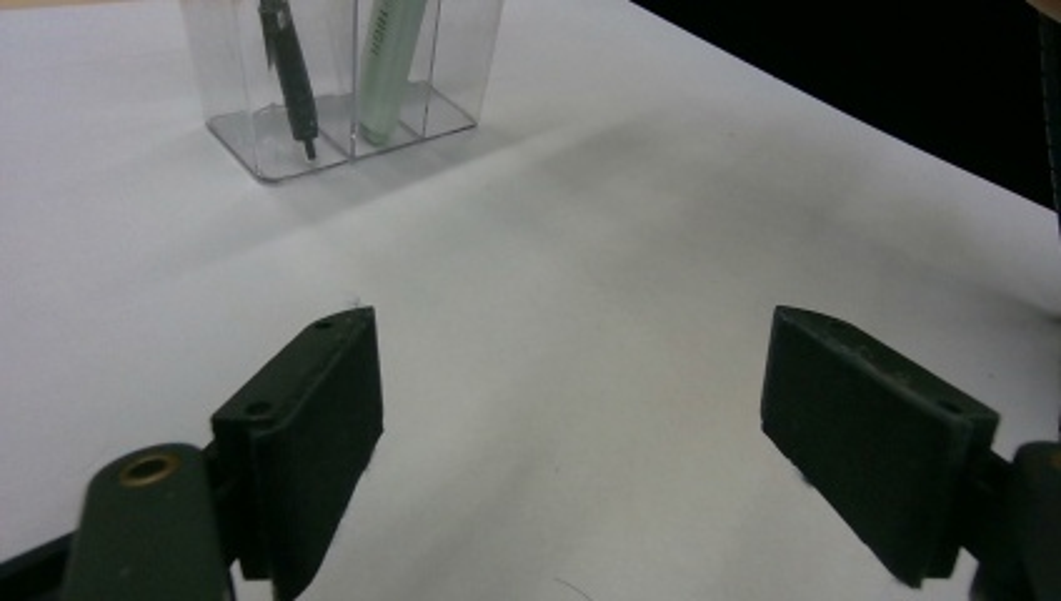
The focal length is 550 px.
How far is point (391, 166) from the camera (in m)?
0.26
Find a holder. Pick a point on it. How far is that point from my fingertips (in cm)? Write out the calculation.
Where the fingertips would meet: at (576, 337), depth ≈ 11.4 cm
Holder: at (336, 81), depth ≈ 22.0 cm
Ahead = object depth - fingertip depth = 22.0 - 11.4 = 10.6 cm
Right of the fingertips ≈ -8.8 cm
Down from the fingertips ≈ -9.7 cm
Total distance = √(ahead² + right² + down²) = √(10.6² + (-8.8)² + (-9.7)²) = 16.8 cm
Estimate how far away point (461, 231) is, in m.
0.24
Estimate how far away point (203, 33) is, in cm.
21.0
